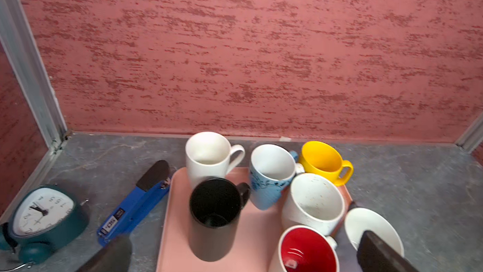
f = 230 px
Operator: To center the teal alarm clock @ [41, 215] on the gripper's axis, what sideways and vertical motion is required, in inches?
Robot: You'd move 11.6 in left and 7.4 in down.
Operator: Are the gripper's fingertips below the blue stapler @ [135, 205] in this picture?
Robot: Yes.
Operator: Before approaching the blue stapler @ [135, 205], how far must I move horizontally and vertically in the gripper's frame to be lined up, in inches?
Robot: Move the gripper 7.0 in left and 8.4 in down.
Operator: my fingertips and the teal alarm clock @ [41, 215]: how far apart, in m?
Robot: approx 0.395 m
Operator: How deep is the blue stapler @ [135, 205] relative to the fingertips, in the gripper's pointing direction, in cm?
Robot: 22.2 cm.
